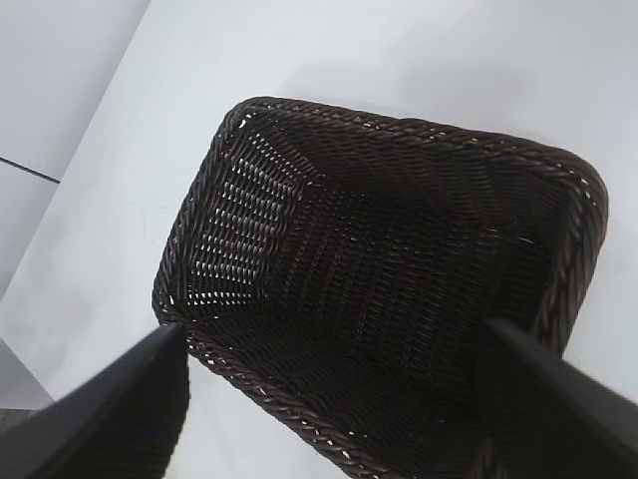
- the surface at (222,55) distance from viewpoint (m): 0.630
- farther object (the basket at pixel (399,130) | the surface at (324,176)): surface at (324,176)
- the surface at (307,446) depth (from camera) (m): 0.381
